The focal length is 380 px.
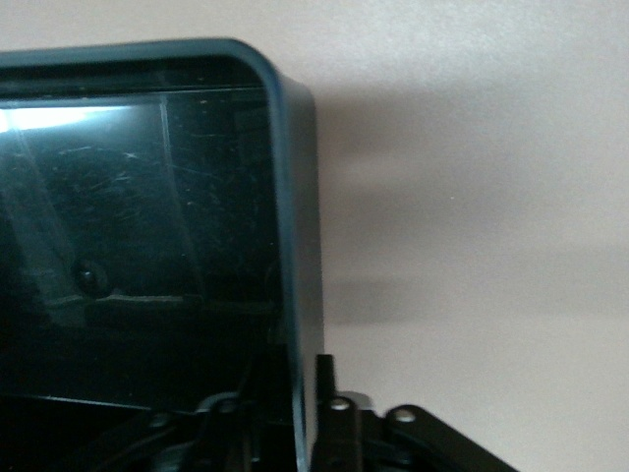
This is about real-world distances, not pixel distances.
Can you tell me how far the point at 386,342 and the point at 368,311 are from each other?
24mm

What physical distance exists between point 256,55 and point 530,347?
0.682 ft

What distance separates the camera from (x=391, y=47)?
166 millimetres

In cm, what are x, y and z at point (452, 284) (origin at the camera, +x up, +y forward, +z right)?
(-2.5, 20.5, 7.3)

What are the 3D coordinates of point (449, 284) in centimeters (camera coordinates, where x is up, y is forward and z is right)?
(-2.5, 20.5, 7.2)

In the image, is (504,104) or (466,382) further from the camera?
(466,382)

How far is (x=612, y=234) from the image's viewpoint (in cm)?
18.0

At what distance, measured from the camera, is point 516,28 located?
0.156 meters

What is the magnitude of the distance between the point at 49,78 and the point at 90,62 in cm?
6.0

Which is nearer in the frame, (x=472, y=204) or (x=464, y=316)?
(x=472, y=204)

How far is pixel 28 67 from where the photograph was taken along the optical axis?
4.15 inches

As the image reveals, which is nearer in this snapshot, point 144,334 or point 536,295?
point 536,295

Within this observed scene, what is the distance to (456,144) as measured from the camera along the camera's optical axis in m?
0.177

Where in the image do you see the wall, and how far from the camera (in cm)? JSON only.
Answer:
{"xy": [294, 247], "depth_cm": 11.5}

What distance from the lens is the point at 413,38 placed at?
16.4 cm

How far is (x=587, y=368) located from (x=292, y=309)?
18.8 centimetres

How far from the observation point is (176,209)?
20.0 cm

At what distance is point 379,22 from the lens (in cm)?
16.3
